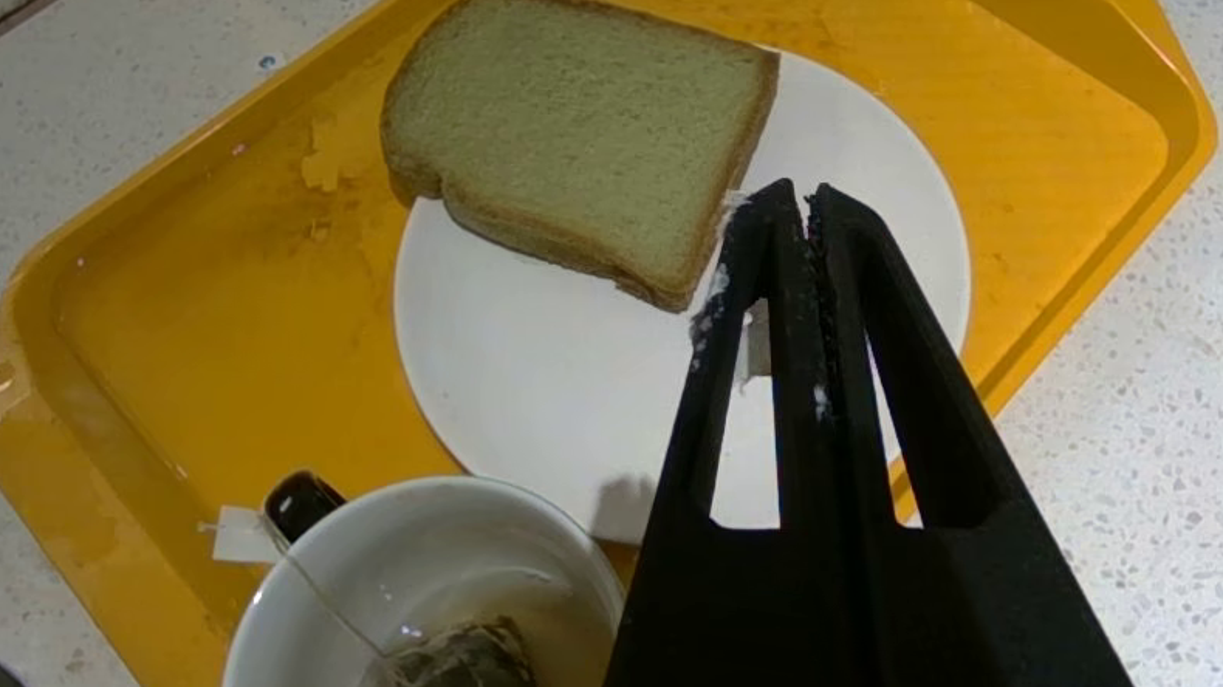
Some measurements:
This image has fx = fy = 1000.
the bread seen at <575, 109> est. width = 13.3 centimetres.
